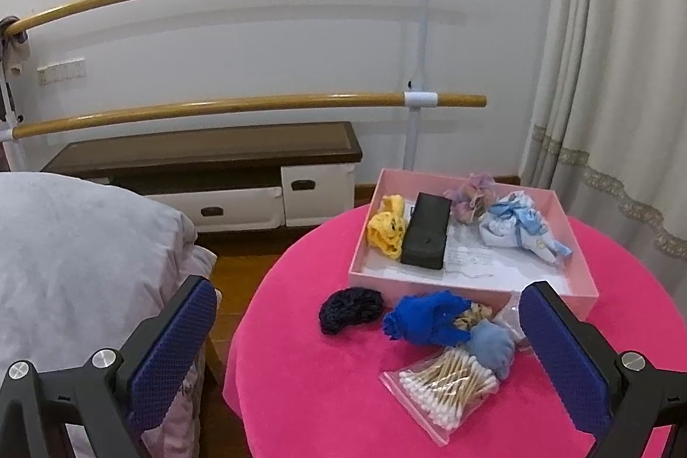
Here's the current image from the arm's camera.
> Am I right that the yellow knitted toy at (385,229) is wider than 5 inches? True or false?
False.
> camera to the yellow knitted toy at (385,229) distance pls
Roughly 51.8 centimeters.
